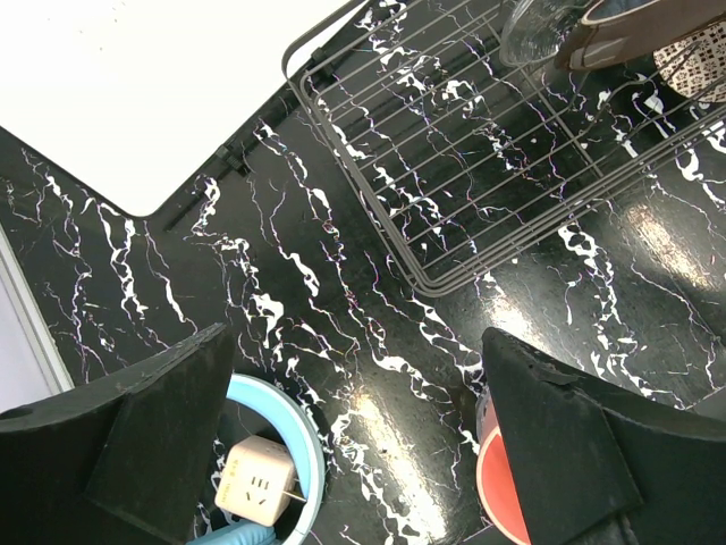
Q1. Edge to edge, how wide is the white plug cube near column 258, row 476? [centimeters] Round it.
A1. About 6 cm across.

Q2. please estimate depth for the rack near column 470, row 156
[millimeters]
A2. That's 456 mm.

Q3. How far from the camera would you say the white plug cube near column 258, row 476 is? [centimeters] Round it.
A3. About 39 cm from the camera.

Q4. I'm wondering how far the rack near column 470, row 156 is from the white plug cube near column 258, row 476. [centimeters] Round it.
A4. roughly 37 cm

